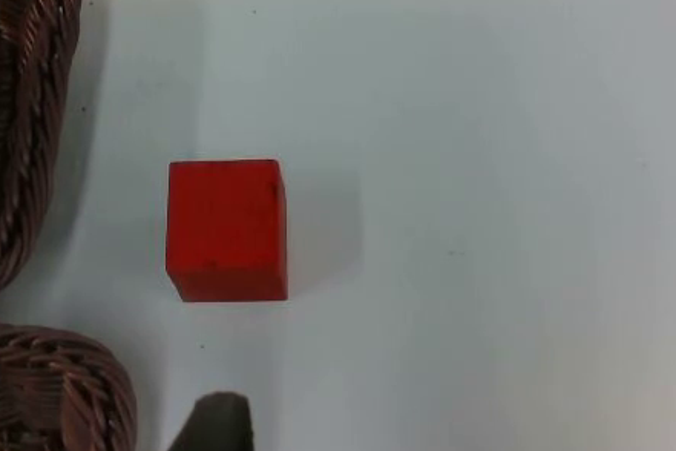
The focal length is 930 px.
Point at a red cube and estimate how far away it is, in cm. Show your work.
Pixel: (227, 230)
Opposite edges: (226, 160), (226, 301)
Apparent span = 301 - 160 = 141 px
True span ≈ 6.5 cm
Distance = focal length × true span / apparent span = 930 × 6.5 / 141 = 42.9 cm
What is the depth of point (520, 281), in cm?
42.5
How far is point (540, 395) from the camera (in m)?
0.404
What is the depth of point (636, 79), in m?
0.464
